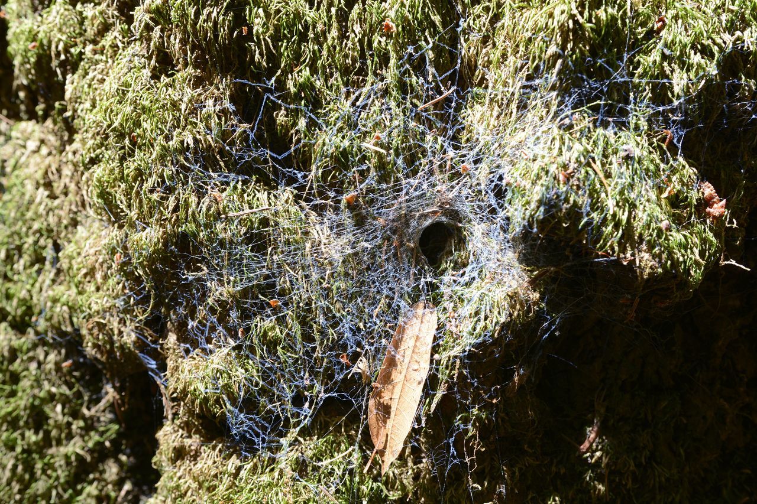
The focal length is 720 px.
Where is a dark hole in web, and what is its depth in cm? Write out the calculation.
Location: (436, 241)
Opposite edges: (429, 264), (443, 223)
Span in the image = √((443 − 429)² + (264 − 223)²) = 43 px
Real span ≈ 1.7 cm
Distance = focal length × real span ÷ span in the image = 720 × 1.7 ÷ 43 = 28.5 cm
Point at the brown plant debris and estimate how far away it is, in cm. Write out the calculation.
Location: (401, 383)
Opposite edges: (381, 475), (424, 301)
Span in the image = √((424 − 381)² + (475 − 301)²) = 179 px
Real span ≈ 6.5 cm
Distance = focal length × real span ÷ span in the image = 720 × 6.5 ÷ 179 = 26.1 cm
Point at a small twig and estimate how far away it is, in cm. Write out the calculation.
Location: (248, 212)
Opposite edges: (223, 216), (275, 207)
Span in the image = √((275 − 223)² + (216 − 207)²) = 53 px
Real span ≈ 2.0 cm
Distance = focal length × real span ÷ span in the image = 720 × 2.0 ÷ 53 = 27.2 cm
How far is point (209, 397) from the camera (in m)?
0.276
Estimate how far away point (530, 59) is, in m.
0.244
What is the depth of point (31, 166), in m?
0.337
